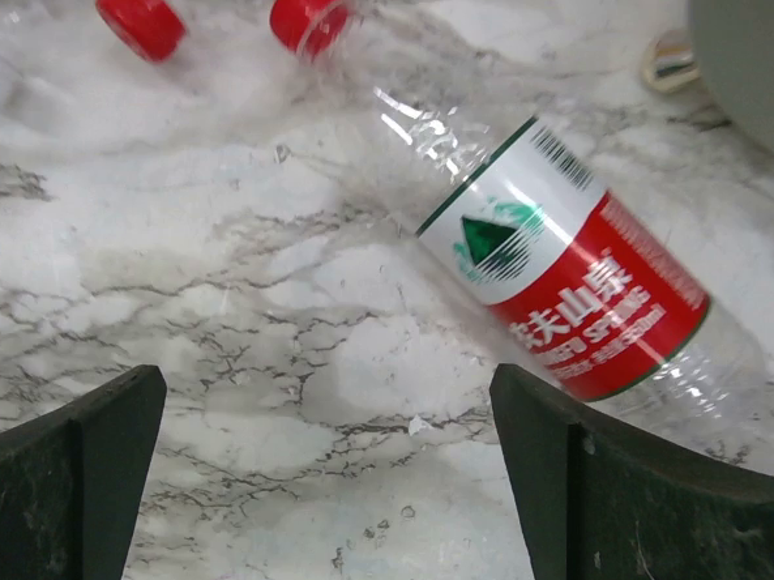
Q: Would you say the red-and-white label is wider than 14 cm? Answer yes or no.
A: No.
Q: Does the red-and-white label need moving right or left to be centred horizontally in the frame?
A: Left.
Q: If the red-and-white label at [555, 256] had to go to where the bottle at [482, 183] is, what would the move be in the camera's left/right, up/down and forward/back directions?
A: Left 2.4 cm, up 2.5 cm and forward 0.2 cm.
